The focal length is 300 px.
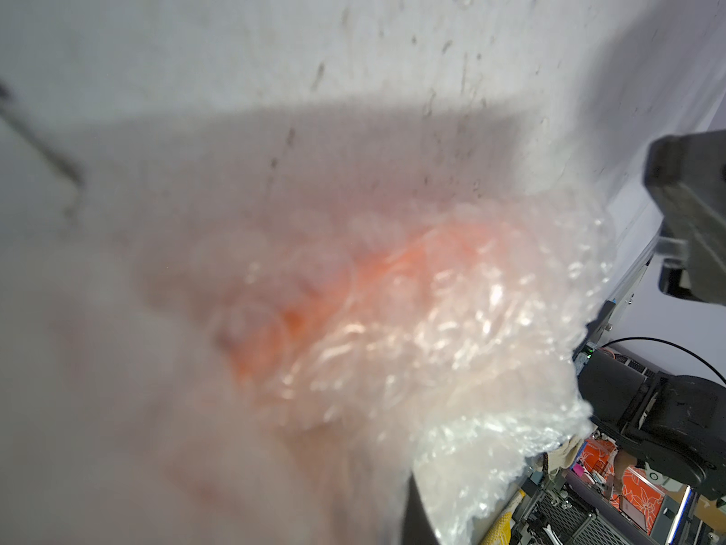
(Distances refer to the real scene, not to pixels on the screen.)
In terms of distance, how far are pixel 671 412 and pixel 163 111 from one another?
1.389 ft

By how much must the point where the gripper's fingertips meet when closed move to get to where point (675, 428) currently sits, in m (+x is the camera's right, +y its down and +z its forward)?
(0.282, 0.086, 0.165)

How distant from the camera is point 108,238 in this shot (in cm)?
4.4

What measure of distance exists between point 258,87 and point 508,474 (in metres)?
0.13

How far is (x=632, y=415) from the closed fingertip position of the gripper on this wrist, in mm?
351

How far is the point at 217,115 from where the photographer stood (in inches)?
1.69

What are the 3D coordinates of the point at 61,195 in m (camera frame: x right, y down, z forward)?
(-0.036, -0.009, 0.040)

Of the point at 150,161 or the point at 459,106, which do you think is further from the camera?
the point at 459,106

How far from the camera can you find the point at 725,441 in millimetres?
241

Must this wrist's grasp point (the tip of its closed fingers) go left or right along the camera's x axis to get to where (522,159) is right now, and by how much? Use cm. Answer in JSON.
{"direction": "right", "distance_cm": 3.7}

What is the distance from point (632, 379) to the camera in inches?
12.42

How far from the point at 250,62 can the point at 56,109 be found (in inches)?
0.86

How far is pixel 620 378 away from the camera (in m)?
0.32

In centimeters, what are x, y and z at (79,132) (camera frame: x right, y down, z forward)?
(-3.3, -1.5, 3.8)

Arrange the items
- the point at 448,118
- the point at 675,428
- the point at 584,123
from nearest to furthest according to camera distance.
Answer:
the point at 448,118 → the point at 584,123 → the point at 675,428

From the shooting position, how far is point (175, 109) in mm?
41

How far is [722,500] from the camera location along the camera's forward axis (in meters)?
0.24

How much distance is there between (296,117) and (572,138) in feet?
0.30

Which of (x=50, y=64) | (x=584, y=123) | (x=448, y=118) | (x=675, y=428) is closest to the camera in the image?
(x=50, y=64)

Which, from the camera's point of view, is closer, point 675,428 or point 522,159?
point 522,159

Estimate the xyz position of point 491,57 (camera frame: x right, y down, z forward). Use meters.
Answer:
(0.027, -0.043, 0.062)

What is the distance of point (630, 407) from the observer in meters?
0.30

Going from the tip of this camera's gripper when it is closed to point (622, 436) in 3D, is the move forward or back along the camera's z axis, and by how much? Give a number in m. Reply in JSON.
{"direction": "forward", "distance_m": 0.194}

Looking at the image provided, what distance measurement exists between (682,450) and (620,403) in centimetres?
5.5

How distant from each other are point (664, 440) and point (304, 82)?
410 millimetres

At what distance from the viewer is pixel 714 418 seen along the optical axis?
0.832ft

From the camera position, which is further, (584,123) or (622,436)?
(622,436)
